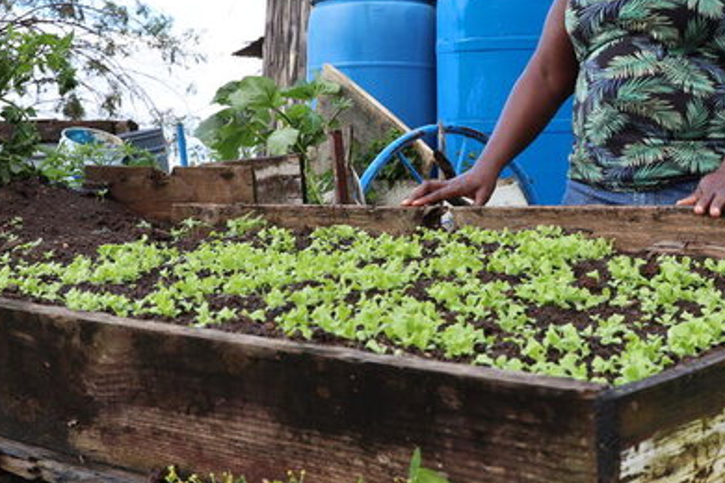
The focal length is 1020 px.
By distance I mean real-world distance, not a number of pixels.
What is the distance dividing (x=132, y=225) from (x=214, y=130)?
2186 millimetres

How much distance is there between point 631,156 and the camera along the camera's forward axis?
2.41m

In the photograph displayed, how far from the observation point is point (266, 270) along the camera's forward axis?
1.87 meters

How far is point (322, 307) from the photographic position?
1.48 m

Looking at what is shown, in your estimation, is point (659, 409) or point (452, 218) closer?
point (659, 409)

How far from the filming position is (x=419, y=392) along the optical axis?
114 cm

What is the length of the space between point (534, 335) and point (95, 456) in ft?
2.16

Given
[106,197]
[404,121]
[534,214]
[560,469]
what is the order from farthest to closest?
1. [404,121]
2. [106,197]
3. [534,214]
4. [560,469]

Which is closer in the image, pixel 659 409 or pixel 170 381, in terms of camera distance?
pixel 659 409

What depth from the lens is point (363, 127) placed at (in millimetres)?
5553

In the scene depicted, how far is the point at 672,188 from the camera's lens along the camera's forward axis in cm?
236

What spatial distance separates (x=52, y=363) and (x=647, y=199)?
4.56ft

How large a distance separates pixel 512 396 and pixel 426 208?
4.18 ft

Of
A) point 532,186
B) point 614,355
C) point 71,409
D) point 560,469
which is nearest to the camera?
point 560,469

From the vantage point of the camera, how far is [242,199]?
117 inches

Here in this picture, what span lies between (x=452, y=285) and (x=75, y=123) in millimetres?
2952

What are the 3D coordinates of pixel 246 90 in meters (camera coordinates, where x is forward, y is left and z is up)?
(5.05, 0.56, 0.74)

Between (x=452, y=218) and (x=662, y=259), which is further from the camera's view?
(x=452, y=218)

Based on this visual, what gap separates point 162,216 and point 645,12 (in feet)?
5.63

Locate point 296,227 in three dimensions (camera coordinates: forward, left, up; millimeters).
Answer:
(2485, 153, 37)

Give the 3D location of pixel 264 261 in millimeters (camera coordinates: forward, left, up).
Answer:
(2004, 182, -33)

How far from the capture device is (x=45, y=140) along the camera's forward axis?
392 centimetres

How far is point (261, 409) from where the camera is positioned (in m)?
1.31
